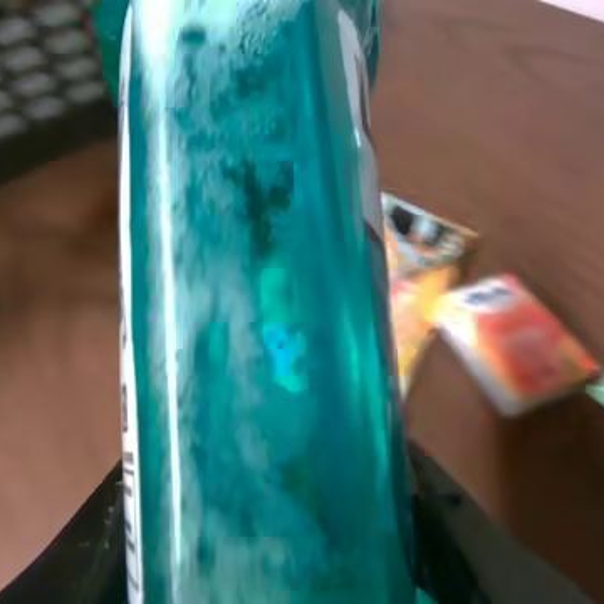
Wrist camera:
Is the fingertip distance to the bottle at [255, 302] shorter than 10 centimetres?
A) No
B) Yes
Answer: B) Yes
